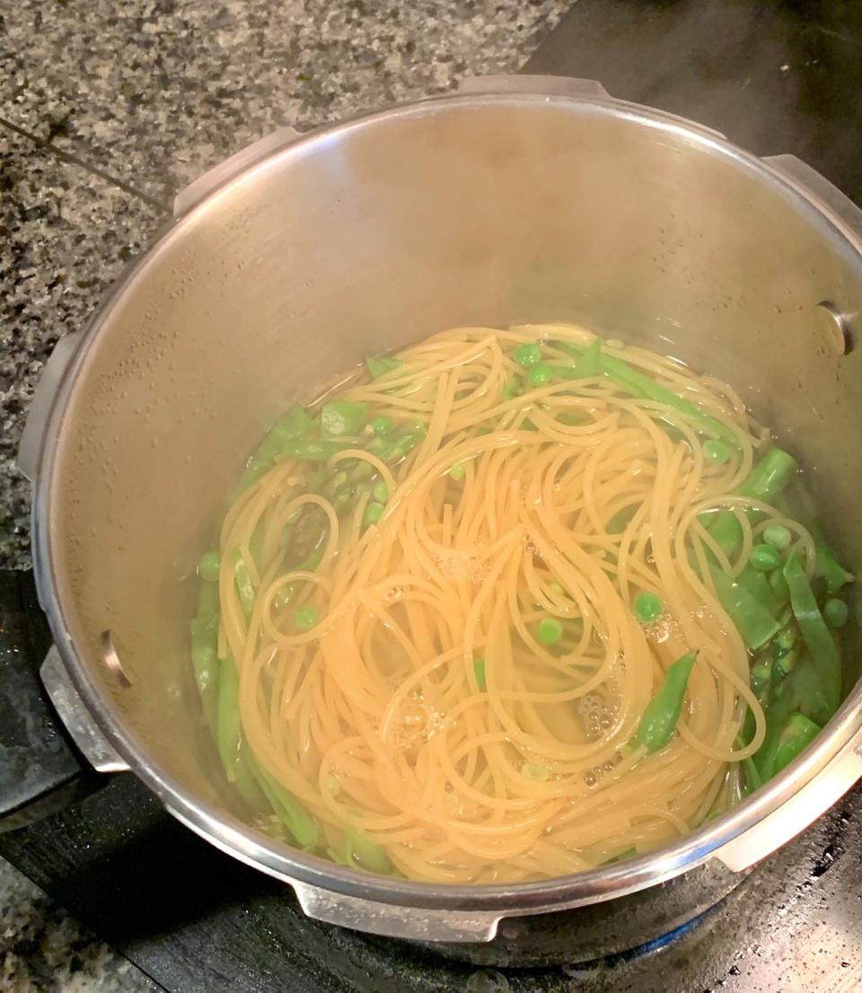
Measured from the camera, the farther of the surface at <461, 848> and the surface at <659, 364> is the surface at <659, 364>.
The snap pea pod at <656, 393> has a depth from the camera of 469mm.
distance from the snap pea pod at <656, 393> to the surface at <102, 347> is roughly 188mm
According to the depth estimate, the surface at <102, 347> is 386mm from the camera.
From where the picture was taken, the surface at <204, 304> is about 420mm away.
